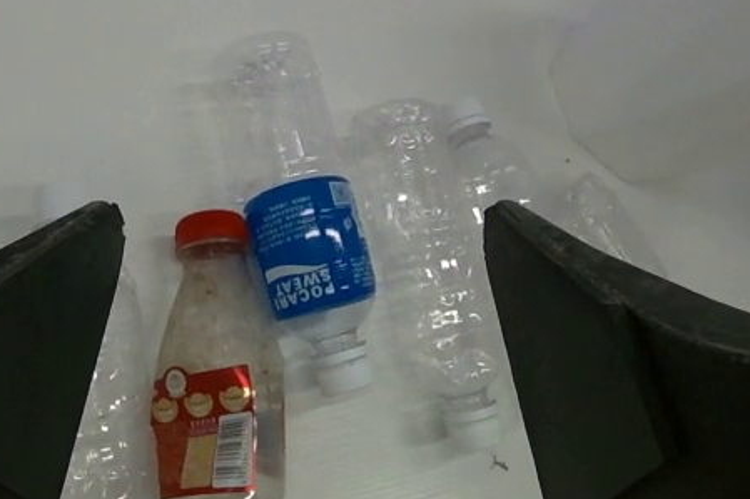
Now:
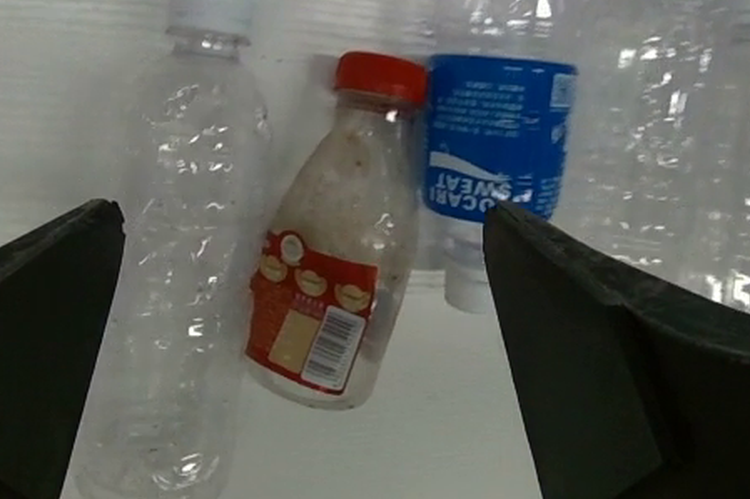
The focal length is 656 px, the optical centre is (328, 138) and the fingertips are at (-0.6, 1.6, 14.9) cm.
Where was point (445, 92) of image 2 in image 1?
[258, 224]
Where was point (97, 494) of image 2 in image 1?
out of view
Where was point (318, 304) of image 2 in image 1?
[210, 420]
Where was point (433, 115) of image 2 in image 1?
[257, 245]
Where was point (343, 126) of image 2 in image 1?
[189, 271]
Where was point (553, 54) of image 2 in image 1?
[324, 172]
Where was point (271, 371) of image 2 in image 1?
[186, 497]
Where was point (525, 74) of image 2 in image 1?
[307, 187]
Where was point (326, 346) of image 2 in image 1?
[226, 449]
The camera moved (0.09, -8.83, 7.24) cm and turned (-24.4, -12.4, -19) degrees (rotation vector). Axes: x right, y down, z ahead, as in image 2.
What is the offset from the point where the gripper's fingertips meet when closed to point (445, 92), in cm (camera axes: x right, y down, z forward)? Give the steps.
Same point in image 1: (258, 224)
Lens distortion: small
With the camera's turn undone = (258, 224) rotated by (24.4, 12.4, 19) degrees = (423, -62)
Disparity in y = -62 - 92 = -154 px
Pixels from centre = -62 - 138 = -200 px
Depth = (focal length · move down - pixels from centre · move ahead) / disparity = (656 · (-8.83) - (-200) · 7.24) / (-154) = (-5792.48 - (-1448)) / (-154) = -4344.48 / (-154) = 28.2 cm
Right of the camera = (x - centre x) · depth / focal length = (445 - 328) · 28.2 / 656 = 5.0 cm
Down from the camera = (y - centre y) · depth / focal length = (92 - 138) · 28.2 / 656 = -2.0 cm
From the fingertips = (right, down, depth) - fingertips = (5.0, -2.0, 28.2) - (-0.6, 1.6, 14.9) = (5.6, -3.6, 13.3) cm
Between the fingers? no
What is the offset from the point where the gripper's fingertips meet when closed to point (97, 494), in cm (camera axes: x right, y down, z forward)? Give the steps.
Same point in image 1: out of view, so can't triangulate
Depth ≈ 26.5 cm
Right of the camera ≈ -9.5 cm
Down from the camera ≈ 14.6 cm
From the fingertips = (right, down, depth) - fingertips = (-9.5, 14.6, 26.5) - (-0.6, 1.6, 14.9) = (-8.9, 13.0, 11.6) cm
Between the fingers? no
